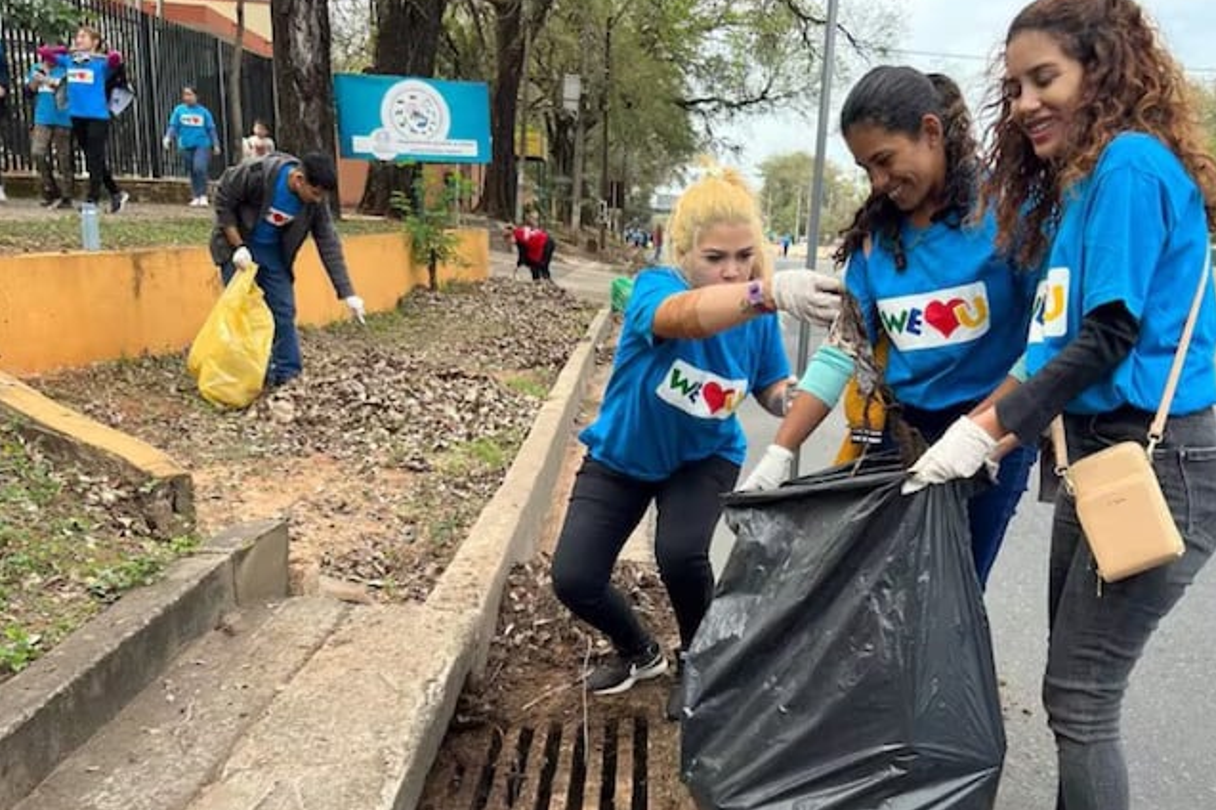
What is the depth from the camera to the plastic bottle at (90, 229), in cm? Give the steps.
Opposite edges: (88, 202), (91, 251)
Actual size across the view ≈ 27.4 cm
Size in the image = √((91 - 88)² + (251 - 202)²) = 49 px
Focal length ≈ 1020 px
Depth = focal length · actual size / size in the image = 1020 · 27.4 / 49 = 570.4 cm
